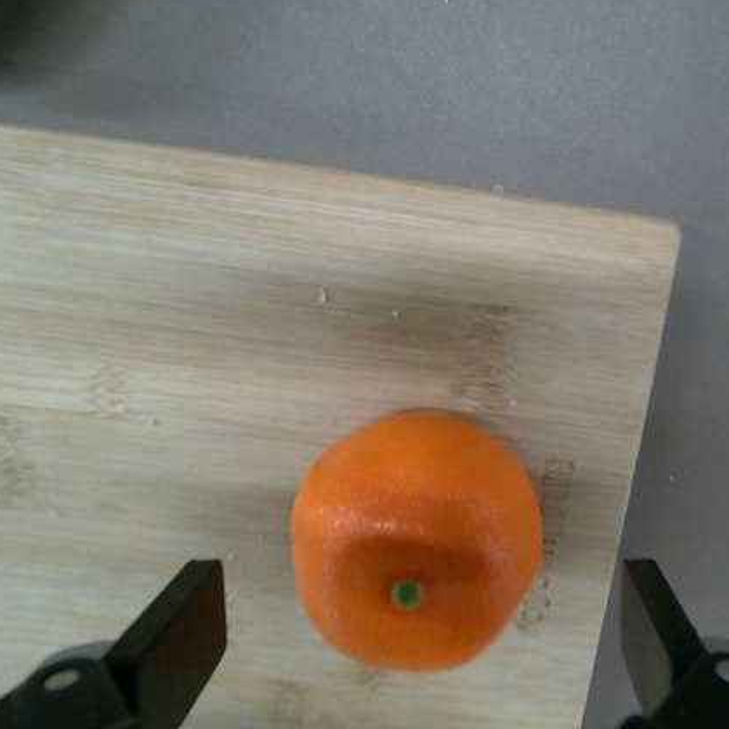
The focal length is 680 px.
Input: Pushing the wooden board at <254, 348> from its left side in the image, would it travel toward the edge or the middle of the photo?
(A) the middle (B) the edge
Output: (A)
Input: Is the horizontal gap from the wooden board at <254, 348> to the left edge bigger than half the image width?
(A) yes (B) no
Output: (B)
